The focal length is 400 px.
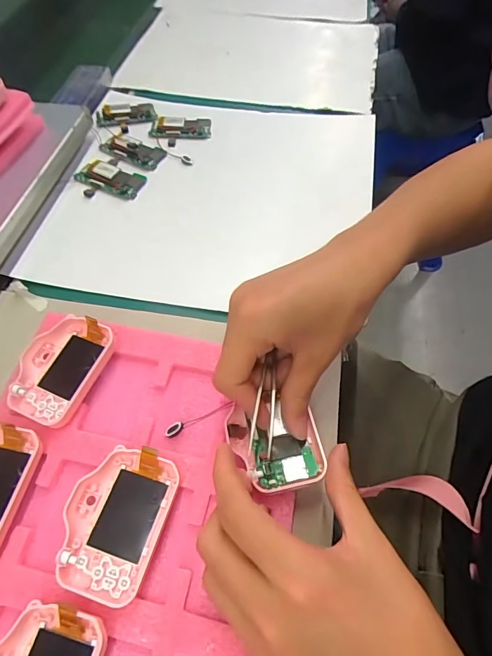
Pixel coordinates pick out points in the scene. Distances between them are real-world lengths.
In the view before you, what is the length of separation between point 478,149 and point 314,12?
44.6 centimetres

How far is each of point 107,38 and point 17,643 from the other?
2.920 ft

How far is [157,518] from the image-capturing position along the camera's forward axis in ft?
0.85

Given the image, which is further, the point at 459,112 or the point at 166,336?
the point at 459,112

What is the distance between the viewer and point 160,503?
0.26 m

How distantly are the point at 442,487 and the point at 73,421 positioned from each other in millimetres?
323

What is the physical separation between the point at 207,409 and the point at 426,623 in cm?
18.2

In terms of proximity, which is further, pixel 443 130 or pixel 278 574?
pixel 443 130

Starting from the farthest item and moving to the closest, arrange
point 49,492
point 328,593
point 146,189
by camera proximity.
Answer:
point 146,189, point 49,492, point 328,593

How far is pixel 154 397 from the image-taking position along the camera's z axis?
314 millimetres

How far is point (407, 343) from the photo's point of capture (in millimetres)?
1157

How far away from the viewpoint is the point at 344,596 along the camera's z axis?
18.6 centimetres

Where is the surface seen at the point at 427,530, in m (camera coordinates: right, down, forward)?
(0.162, 0.181, 0.360)

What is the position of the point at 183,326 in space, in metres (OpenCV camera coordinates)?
(-0.056, -0.001, 0.359)

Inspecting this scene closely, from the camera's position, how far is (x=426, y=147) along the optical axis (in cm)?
98.9

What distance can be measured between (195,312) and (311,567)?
22.3 centimetres

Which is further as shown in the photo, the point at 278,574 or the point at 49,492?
the point at 49,492

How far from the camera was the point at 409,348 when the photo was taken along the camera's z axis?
1.16 meters

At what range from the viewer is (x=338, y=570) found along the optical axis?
0.640 ft

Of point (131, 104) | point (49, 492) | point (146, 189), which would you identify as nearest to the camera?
point (49, 492)

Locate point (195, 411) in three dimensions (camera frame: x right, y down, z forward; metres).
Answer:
(-0.038, 0.064, 0.307)

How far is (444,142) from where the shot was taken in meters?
0.99

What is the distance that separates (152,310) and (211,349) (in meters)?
0.07
